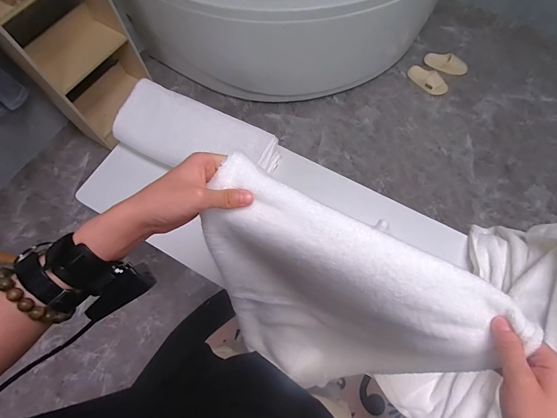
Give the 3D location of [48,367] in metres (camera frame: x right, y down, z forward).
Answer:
(-0.999, 0.687, 1.347)

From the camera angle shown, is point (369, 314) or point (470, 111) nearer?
point (369, 314)

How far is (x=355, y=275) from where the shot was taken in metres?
0.350

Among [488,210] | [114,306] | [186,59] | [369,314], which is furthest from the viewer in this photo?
[186,59]

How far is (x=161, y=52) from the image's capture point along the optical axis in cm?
181.5

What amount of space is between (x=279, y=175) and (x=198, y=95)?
4.264 ft

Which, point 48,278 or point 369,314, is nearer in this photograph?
point 48,278

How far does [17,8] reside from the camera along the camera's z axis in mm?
1022

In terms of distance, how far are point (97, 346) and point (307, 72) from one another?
1.806 metres

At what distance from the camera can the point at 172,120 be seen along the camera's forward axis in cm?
78.6

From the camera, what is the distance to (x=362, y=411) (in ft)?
4.242

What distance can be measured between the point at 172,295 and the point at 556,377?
1.398 m

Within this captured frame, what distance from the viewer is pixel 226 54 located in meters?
1.773

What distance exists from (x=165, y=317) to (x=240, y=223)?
126.5 cm

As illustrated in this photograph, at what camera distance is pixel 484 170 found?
1.707m

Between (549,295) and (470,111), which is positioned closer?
(549,295)

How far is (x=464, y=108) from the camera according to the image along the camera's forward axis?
72.33 inches

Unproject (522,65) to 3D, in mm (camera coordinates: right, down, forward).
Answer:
(1534, -902, 1965)

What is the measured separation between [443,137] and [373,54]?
620 mm

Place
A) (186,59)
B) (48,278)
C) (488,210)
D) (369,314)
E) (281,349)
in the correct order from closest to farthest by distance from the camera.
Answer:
1. (48,278)
2. (369,314)
3. (281,349)
4. (488,210)
5. (186,59)

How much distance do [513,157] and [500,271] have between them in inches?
55.03

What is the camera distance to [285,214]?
33.5cm

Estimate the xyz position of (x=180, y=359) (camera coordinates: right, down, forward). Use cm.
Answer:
(-42.9, 65.9, 136.4)
